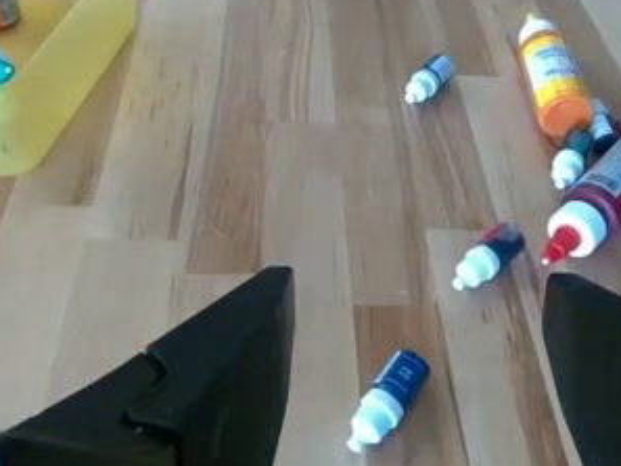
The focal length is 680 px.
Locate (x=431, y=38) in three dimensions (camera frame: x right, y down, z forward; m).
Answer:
(0.093, -0.148, 0.504)

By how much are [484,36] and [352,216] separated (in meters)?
0.223

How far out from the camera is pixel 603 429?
0.085 metres

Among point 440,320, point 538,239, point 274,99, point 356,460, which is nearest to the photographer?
point 356,460

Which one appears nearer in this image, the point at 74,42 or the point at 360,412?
the point at 360,412

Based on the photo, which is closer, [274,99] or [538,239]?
[538,239]

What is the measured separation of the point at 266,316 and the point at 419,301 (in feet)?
0.875

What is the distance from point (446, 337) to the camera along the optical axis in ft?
1.088

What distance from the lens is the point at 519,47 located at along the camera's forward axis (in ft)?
1.650

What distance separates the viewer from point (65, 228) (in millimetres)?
364

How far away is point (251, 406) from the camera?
8.1cm

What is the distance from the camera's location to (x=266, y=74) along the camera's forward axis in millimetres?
460

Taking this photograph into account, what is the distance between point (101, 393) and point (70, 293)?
0.287 meters

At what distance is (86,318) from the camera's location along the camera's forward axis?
12.95 inches

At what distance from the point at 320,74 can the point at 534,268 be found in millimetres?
201

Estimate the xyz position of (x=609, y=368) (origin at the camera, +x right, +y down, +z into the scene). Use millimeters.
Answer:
(38, 17, 83)

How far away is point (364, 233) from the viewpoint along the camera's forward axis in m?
0.373

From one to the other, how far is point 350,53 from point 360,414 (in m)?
0.282

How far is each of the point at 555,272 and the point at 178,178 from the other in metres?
0.216

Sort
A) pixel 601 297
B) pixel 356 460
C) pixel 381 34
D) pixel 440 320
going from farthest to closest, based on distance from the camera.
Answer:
1. pixel 381 34
2. pixel 440 320
3. pixel 356 460
4. pixel 601 297

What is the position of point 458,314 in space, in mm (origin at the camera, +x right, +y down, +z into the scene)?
(75, 41, 340)

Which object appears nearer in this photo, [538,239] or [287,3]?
[538,239]

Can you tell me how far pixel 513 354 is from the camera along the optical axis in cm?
32.7
